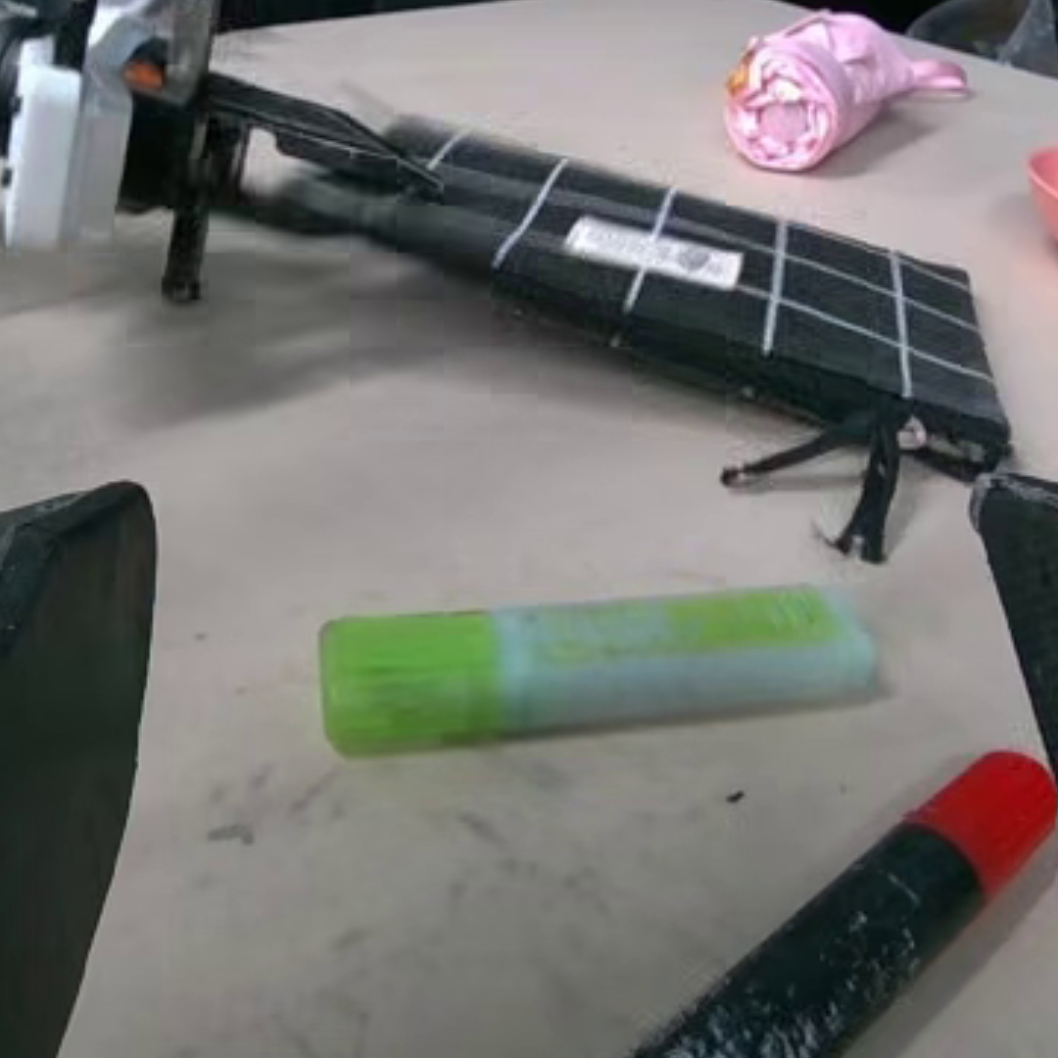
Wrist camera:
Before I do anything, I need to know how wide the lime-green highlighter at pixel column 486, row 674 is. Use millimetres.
26 millimetres
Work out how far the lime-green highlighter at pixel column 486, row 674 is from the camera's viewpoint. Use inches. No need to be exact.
9 inches
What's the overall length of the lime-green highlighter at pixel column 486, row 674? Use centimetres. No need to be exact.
11 centimetres
